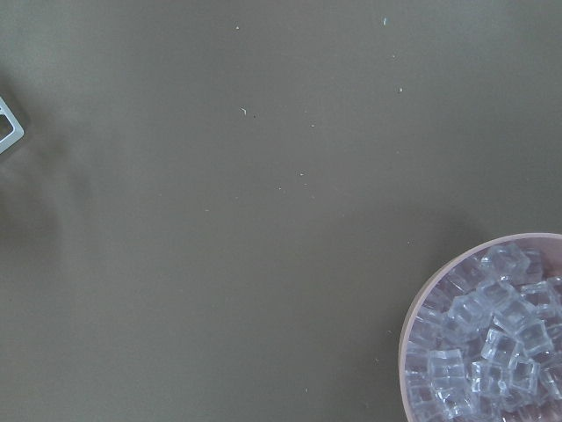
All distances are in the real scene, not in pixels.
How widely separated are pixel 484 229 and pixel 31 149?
44.9 cm

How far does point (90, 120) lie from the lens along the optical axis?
1.338 feet

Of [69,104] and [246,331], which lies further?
[69,104]

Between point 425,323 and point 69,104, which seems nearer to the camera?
point 425,323

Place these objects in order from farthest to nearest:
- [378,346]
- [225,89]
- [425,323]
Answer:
[225,89], [378,346], [425,323]

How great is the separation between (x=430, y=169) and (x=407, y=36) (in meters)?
0.13

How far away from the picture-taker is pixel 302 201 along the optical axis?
0.39m

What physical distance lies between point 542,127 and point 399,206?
15.5 cm

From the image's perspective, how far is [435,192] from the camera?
0.39m

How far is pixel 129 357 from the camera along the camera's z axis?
0.39 meters

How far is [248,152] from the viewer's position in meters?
0.40

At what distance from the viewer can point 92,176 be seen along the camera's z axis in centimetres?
40.3

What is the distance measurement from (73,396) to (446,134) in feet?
1.43

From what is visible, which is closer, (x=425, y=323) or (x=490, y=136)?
(x=425, y=323)

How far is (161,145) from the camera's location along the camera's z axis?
40.3cm

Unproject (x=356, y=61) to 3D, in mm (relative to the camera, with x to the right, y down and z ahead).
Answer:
(73, -148, 401)

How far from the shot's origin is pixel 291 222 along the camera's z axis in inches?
15.41

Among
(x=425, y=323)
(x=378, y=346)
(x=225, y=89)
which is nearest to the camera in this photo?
(x=425, y=323)

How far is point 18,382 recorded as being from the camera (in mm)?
391

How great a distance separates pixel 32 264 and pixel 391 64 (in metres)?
0.40

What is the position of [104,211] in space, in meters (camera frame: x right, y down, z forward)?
(-0.174, -0.002, 0.400)

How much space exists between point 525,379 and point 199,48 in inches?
16.12

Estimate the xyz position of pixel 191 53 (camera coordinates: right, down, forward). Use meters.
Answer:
(-0.090, -0.160, 0.409)
